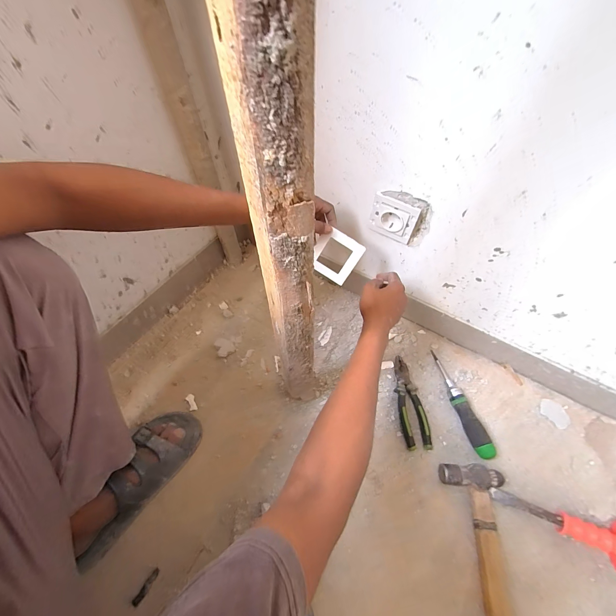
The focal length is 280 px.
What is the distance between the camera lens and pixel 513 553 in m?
0.473

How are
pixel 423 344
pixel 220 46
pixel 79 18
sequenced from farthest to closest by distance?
pixel 423 344 > pixel 79 18 > pixel 220 46

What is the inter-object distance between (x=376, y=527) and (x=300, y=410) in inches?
9.32

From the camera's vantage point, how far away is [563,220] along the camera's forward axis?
0.370 meters

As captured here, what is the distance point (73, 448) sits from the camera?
356 millimetres

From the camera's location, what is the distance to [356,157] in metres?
0.469

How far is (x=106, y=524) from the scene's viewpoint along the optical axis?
0.454 meters

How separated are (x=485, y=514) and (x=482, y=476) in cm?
5.7

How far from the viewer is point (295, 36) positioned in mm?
137

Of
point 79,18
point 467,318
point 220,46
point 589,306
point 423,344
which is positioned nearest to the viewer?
point 220,46

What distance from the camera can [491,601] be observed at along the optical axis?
418 mm

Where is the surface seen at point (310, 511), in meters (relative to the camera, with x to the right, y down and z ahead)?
(0.003, 0.186, 0.257)

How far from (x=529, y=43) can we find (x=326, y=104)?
0.249 meters

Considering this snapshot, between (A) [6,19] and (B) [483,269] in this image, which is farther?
(B) [483,269]

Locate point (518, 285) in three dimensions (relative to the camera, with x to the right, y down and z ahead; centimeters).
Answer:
(35.5, -3.9, 47.2)

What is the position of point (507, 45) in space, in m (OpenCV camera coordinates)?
(0.205, -0.269, 0.288)

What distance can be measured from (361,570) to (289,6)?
665mm

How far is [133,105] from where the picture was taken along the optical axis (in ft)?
1.476

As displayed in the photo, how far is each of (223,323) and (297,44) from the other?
0.630 meters

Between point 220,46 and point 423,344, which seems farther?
point 423,344

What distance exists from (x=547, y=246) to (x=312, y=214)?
387 millimetres

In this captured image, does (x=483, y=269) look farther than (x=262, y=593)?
Yes

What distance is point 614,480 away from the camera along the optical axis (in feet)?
1.696
